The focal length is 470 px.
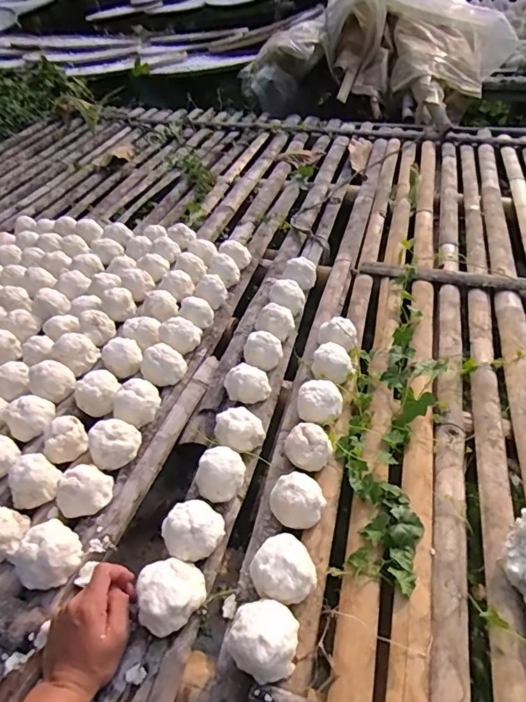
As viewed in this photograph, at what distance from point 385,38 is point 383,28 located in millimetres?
63

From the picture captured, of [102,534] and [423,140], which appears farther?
[423,140]

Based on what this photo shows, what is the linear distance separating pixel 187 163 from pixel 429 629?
1.420 metres

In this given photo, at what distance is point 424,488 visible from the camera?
0.635 metres

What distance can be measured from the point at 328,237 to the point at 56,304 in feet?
2.106

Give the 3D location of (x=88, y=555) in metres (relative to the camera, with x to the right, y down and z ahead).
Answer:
(-0.217, 0.255, 0.580)

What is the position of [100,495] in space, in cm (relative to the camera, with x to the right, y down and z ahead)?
(-21.9, 19.6, 63.1)

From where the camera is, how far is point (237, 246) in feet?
3.438

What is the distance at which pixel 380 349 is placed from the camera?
0.835 meters

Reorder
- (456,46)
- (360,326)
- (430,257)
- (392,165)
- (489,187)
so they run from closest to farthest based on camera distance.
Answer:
(360,326) → (430,257) → (489,187) → (392,165) → (456,46)

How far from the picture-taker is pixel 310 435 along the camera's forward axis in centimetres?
65.1

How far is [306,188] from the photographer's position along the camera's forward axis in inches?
53.41

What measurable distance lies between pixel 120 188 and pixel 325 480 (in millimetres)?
1172

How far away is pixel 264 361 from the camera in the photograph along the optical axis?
799 mm

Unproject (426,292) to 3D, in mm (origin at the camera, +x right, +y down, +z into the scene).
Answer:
(338, -120, 963)

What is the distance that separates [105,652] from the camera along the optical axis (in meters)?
0.477

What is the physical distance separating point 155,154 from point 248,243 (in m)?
0.675

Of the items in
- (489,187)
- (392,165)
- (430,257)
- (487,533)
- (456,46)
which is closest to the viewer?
(487,533)

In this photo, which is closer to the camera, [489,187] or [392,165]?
[489,187]

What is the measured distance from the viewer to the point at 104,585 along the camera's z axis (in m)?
0.510

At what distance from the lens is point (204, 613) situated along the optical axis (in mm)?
537

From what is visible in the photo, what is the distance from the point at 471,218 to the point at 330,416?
771 millimetres

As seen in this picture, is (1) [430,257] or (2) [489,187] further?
(2) [489,187]
